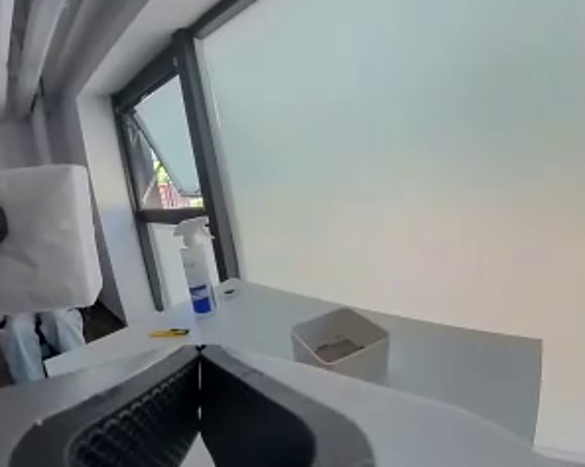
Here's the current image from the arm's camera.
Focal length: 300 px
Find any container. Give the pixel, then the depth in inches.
x=339, y=341, 21 inches
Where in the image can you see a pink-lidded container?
There isn't a pink-lidded container in this view.
